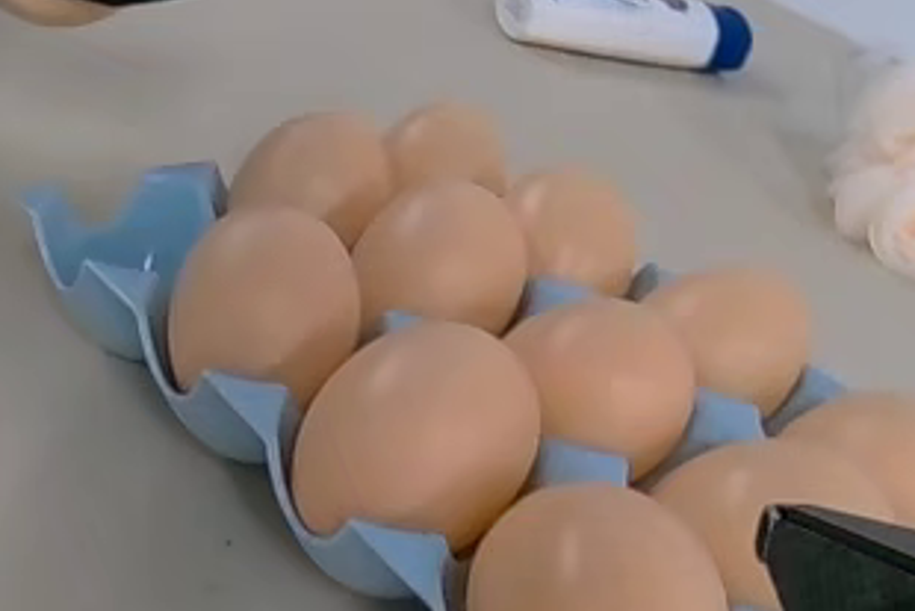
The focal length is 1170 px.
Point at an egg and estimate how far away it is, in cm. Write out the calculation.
Pixel: (594, 591)
Endpoints: (467, 609), (727, 609)
Apparent span = 727 - 467 = 260 px
Real span ≈ 4.2 cm
Depth = focal length * real span / apparent span = 1170 * 4.2 / 260 = 18.9 cm
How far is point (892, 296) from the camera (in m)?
0.428
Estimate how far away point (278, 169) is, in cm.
29.4
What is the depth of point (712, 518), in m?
0.221
